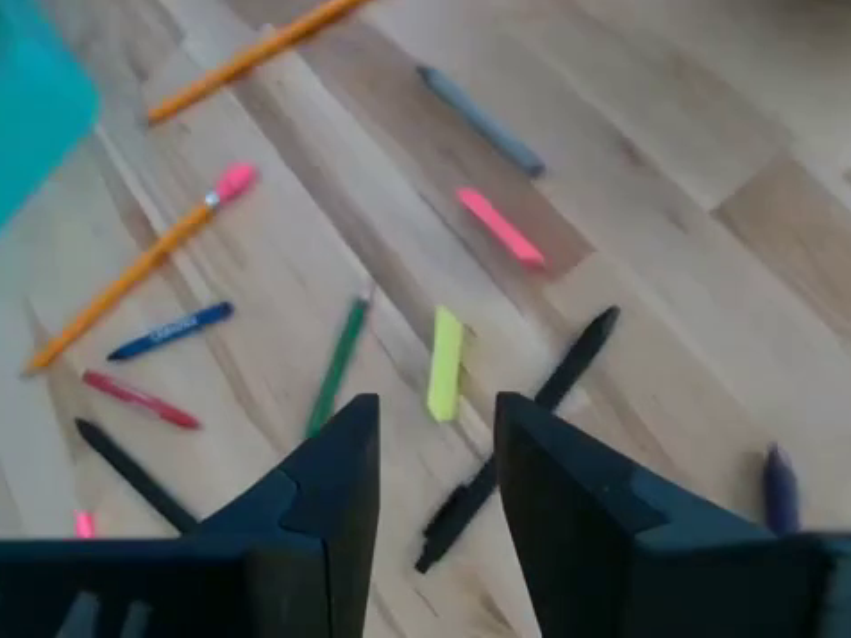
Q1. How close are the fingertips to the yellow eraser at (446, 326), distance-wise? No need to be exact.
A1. 15 cm

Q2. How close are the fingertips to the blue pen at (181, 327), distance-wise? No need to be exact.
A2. 25 cm

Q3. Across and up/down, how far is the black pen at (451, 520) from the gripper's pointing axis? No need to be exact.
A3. 2 cm right, 12 cm down

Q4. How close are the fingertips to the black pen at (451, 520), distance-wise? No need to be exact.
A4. 17 cm

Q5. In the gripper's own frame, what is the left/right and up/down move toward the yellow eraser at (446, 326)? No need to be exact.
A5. 1 cm right, 4 cm down

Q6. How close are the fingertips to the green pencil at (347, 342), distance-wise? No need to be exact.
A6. 18 cm

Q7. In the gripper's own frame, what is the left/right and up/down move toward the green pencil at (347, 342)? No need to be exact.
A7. 3 cm left, 6 cm down

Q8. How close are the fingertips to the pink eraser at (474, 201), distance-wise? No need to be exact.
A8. 17 cm

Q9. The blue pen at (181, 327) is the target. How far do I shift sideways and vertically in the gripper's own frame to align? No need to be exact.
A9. 13 cm left, 6 cm down

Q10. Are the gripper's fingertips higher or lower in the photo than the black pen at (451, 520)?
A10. higher

